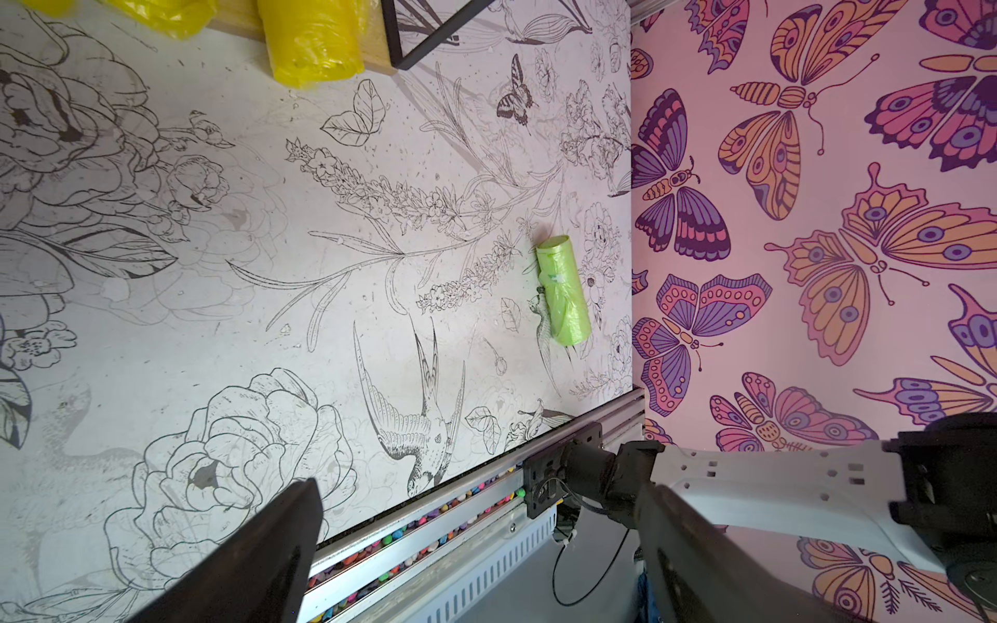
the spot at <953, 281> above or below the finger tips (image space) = above
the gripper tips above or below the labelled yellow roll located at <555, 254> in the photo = below
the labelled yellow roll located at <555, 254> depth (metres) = 0.433
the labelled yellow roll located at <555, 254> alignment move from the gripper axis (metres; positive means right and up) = [0.091, -0.054]
